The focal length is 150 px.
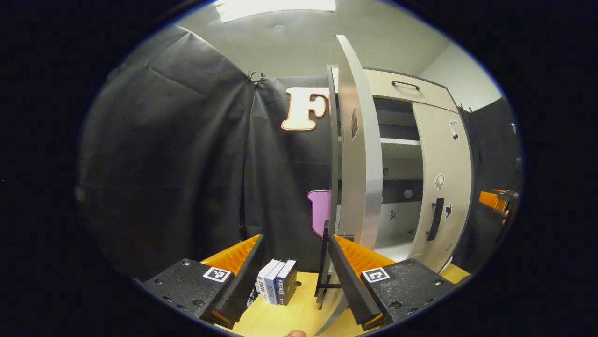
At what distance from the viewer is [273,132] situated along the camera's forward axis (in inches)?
28.45

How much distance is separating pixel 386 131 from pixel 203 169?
769 mm

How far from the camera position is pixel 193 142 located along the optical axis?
38.2 cm

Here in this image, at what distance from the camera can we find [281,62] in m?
0.783

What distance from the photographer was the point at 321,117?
68.6 centimetres

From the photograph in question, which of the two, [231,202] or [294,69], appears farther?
[294,69]

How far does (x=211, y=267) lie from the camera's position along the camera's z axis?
6.1 cm

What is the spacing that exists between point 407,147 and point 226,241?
78.8cm

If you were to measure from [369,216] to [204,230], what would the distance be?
1.740 ft

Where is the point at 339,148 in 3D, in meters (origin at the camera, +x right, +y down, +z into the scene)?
(0.110, -0.066, 0.384)

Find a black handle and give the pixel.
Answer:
[324,264]

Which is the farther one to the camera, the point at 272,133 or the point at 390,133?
the point at 272,133

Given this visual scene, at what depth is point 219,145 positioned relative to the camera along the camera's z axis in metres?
0.506

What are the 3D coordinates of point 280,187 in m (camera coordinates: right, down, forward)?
(-0.088, 0.094, 0.704)

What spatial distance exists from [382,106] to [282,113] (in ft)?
1.628

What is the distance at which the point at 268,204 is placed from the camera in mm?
694

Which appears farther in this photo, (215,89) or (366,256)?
(215,89)

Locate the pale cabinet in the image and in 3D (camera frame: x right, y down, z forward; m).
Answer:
(402, 86), at (0.342, -0.315, 0.327)

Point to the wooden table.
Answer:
[299,313]

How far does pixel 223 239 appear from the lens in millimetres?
492
